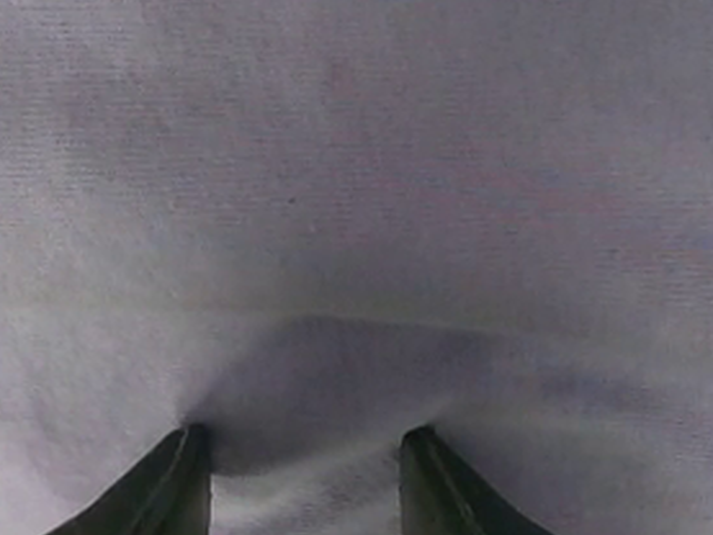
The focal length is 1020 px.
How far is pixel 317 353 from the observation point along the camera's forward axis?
139 millimetres

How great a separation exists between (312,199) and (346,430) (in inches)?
1.57

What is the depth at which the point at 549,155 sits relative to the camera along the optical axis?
11.9cm

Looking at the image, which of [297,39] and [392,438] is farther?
[392,438]

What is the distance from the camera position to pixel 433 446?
13.1cm

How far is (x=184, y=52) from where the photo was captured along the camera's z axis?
0.114 m

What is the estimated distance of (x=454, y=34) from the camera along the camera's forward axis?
0.366 ft

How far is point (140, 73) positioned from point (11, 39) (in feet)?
0.049

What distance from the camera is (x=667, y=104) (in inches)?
4.50

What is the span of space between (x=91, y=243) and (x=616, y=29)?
2.67 inches

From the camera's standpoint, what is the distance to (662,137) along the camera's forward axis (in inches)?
4.59

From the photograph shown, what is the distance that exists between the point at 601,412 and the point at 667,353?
0.54 inches

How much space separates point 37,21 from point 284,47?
0.028 meters

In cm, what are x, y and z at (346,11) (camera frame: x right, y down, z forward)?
(-0.1, -2.7, 11.1)

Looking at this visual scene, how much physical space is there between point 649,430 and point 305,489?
0.171ft

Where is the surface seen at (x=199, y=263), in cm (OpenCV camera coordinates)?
(-2.0, 0.0, 13.0)

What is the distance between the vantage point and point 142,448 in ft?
0.499

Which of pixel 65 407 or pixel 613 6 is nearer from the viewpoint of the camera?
pixel 613 6

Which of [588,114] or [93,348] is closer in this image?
[588,114]

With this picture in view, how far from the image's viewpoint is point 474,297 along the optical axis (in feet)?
0.430

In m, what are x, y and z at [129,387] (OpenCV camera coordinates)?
(-0.033, 0.017, 0.145)
